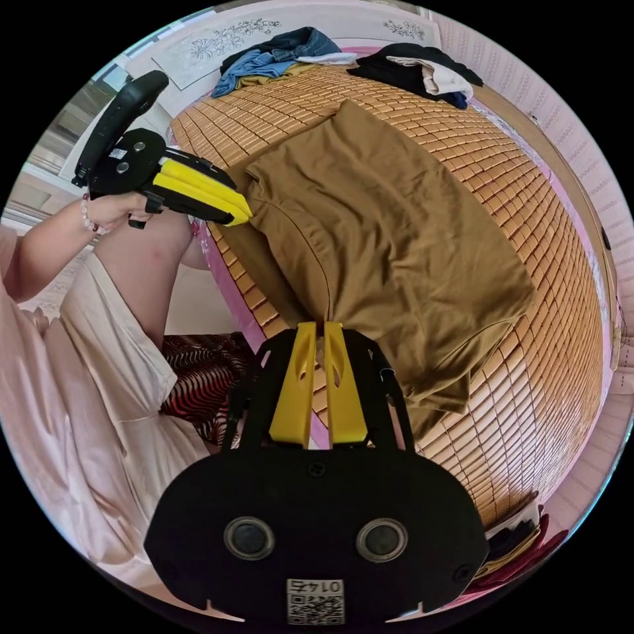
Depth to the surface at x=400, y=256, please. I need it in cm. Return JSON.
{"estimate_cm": 17.9}
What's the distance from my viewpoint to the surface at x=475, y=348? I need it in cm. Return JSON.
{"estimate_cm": 16.1}
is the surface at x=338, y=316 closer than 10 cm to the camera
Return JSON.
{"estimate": false}
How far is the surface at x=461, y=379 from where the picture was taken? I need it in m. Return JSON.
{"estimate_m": 0.166}
